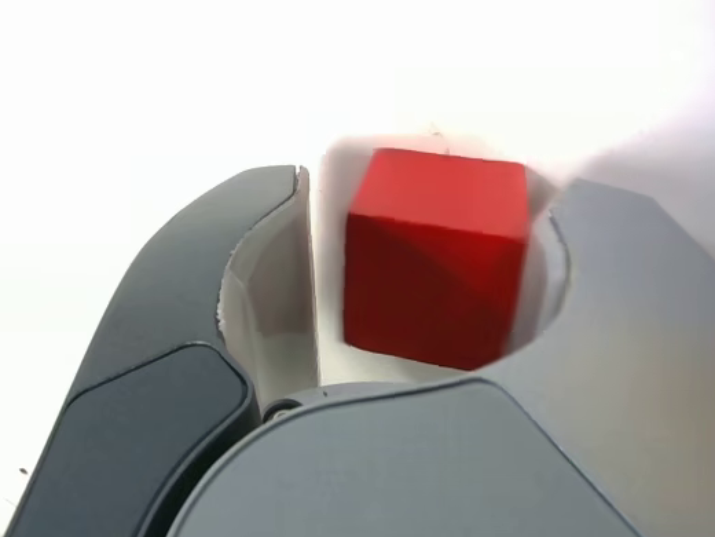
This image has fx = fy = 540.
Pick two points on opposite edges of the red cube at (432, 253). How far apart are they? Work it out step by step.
True span ≈ 5.3 cm
Opposite edges: (415, 360), (449, 156)
Apparent span = √((449 − 415)² + (360 − 156)²) = 207 px
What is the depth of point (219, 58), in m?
0.15
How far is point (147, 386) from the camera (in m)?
0.07
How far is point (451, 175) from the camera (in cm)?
13.4
